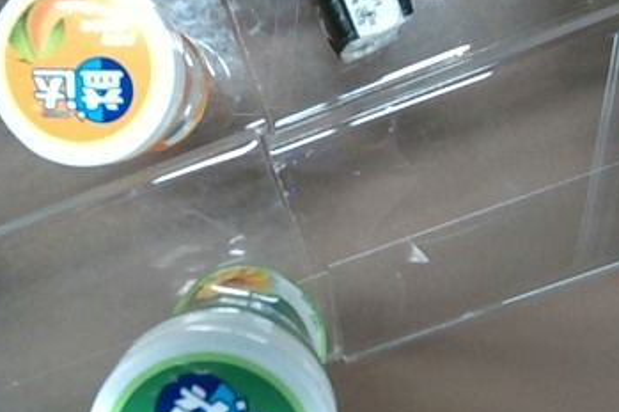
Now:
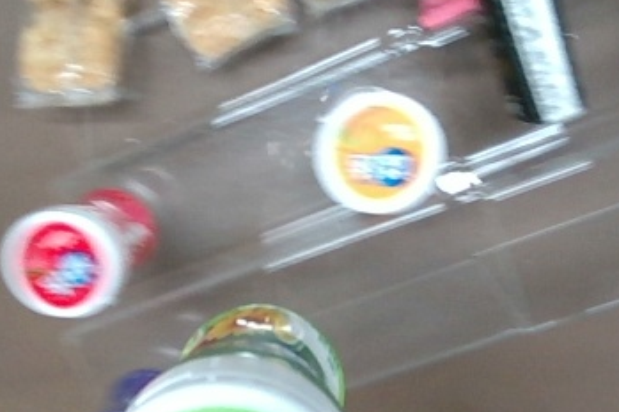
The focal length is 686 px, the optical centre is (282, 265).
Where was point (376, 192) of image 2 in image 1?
[85, 132]
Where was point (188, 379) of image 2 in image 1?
moved
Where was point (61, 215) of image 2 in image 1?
out of view
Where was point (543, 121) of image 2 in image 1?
[358, 37]
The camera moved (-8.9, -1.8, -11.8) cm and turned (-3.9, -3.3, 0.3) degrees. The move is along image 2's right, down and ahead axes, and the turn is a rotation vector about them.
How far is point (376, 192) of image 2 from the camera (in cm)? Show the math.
Match in image 1: (85, 132)
Lens distortion: small
With the camera's turn undone = (85, 132) rotated by (3.9, 3.3, -0.3) degrees = (124, 86)
Parallax in x = 124 - 376 = -252 px
Pixels from centre = 124 - 282 = -158 px
Depth = (focal length × move right - pixels from centre × move ahead) / parallax = (686 × (-8.9) - (-158) × (-11.8)) / (-252) = (-6105.4 - 1864.4) / (-252) = -7969.8 / (-252) = 31.6 cm
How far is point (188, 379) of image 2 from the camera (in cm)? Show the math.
Match in image 1: it moved, so can't triangulate
Estimated depth ≈ 13.4 cm
